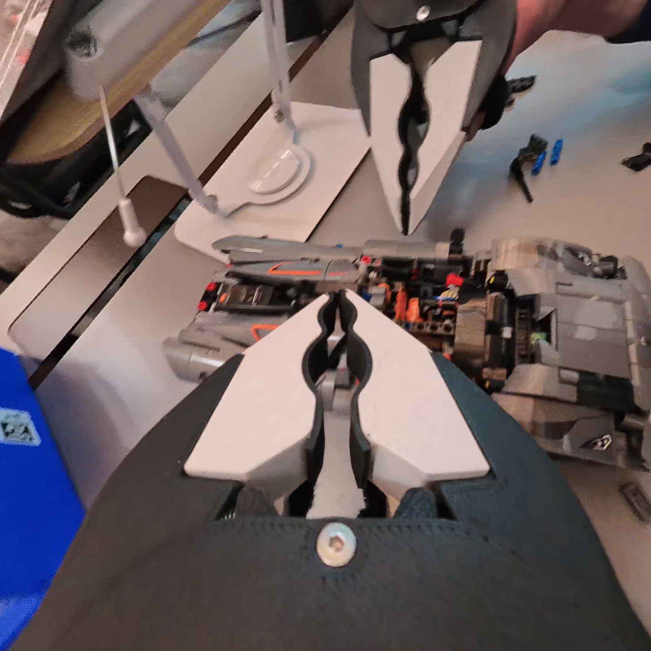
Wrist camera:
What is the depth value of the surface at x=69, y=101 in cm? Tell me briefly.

About 17.0 cm.

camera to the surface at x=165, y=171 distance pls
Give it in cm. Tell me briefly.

Close to 42.5 cm.

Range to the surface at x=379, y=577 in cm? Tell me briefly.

Around 4.5 cm.

